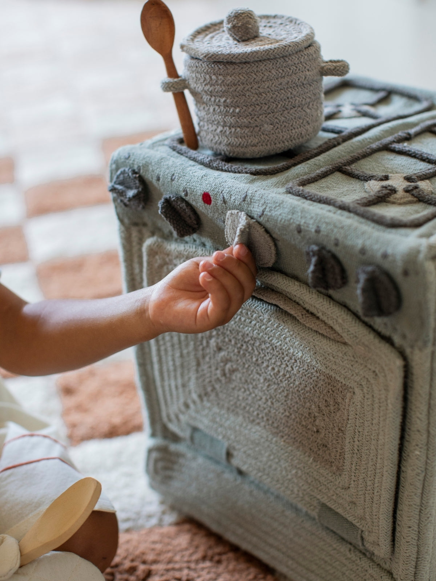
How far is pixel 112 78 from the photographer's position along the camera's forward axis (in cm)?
224

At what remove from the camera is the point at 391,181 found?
51 centimetres

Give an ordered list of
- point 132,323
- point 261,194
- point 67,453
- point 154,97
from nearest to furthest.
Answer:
point 261,194 < point 132,323 < point 67,453 < point 154,97

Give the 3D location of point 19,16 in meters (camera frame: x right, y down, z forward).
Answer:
(-1.06, -1.46, 3.03)

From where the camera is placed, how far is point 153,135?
5.73 feet

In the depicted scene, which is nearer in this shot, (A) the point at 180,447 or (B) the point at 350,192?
(B) the point at 350,192

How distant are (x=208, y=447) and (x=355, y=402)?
0.89 feet

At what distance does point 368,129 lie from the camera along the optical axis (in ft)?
2.01

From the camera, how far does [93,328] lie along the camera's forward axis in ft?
2.08

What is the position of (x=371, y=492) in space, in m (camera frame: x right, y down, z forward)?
(0.14, 0.19, 0.53)

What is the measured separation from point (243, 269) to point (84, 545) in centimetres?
36

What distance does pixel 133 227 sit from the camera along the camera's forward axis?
66 cm

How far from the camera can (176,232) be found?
58cm

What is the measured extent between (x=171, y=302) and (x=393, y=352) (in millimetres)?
217

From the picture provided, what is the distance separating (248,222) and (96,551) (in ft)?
1.37

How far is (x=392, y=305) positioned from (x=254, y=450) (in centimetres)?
30

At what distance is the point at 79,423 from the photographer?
950 mm

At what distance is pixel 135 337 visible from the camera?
602mm

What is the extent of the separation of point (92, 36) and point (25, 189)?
4.48ft

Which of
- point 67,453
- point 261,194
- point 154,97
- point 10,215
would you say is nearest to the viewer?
point 261,194

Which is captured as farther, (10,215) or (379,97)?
(10,215)

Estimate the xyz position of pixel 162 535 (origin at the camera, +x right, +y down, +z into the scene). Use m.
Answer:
(-0.08, 0.33, 0.77)

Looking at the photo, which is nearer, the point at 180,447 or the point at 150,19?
the point at 150,19
